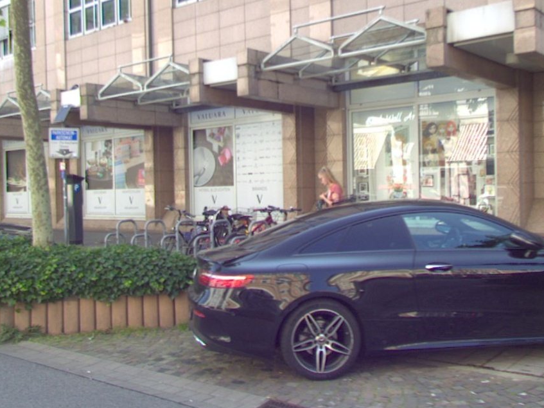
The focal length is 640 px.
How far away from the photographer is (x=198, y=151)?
18326 mm

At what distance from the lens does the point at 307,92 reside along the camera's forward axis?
554 inches

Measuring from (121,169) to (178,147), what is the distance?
10.0 ft

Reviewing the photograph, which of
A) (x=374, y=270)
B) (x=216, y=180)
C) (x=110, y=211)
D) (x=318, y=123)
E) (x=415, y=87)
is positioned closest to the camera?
(x=374, y=270)

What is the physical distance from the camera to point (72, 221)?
22070mm

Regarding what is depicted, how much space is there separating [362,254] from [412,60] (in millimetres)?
7269

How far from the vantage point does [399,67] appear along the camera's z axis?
13.6 m

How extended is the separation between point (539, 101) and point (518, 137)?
1030mm

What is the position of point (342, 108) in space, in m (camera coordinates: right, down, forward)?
(1.62, -2.15, 14.96)

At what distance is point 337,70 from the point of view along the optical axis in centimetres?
1322

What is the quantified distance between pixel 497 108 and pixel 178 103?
9013 mm

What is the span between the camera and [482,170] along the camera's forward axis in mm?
13486

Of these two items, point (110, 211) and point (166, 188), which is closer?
point (166, 188)

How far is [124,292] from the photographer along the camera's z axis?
24.3 feet

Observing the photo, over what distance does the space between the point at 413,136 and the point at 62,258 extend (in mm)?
9066

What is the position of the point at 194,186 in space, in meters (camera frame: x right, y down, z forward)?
(-2.25, -0.51, 18.49)

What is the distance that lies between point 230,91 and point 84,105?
4237 millimetres

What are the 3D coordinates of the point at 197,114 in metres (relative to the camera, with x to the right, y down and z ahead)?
(-2.15, -2.48, 18.24)

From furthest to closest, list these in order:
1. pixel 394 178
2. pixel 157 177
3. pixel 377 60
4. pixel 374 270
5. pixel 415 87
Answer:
1. pixel 157 177
2. pixel 394 178
3. pixel 415 87
4. pixel 377 60
5. pixel 374 270

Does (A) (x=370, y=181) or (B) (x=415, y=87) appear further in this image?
(A) (x=370, y=181)

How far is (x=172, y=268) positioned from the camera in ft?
24.8

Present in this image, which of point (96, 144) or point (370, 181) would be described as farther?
point (96, 144)

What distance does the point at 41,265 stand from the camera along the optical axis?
7515mm
